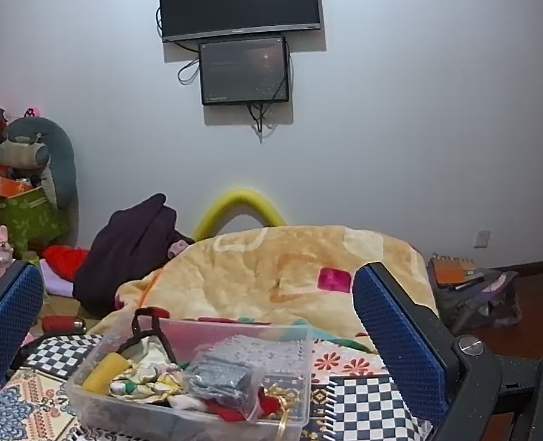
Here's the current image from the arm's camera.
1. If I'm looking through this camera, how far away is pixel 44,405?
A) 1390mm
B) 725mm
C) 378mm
C
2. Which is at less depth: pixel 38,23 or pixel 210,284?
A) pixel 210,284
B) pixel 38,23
A
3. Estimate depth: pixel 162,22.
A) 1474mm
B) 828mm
A
